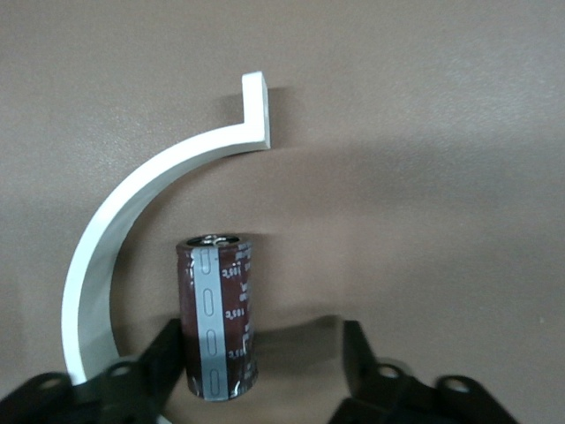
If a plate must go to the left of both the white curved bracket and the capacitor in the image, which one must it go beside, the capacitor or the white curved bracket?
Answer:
The white curved bracket.
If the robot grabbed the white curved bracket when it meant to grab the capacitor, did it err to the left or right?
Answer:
Left.
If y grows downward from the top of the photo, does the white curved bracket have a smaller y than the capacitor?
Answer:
No.
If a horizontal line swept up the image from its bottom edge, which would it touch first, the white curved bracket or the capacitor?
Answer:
The white curved bracket.
